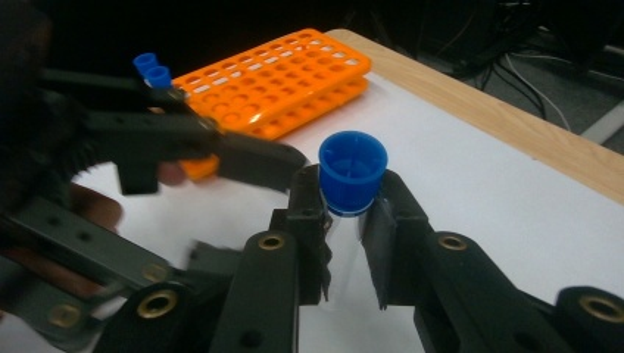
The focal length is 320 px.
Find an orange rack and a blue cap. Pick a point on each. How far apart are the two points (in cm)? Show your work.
Orange rack: pixel (270, 88), depth ~ 33.5 cm
Blue cap: pixel (352, 153), depth ~ 8.7 cm
Offset across the image ~ 10.1 cm
Depth offset = 33.5 - 8.7 = 24.8 cm
Distance = sqrt(offset across the image**2 + depth offset**2) = sqrt(10.1**2 + 24.8**2) = 26.8 cm
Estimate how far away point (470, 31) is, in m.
1.352
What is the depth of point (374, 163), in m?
0.086
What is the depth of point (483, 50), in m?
1.482
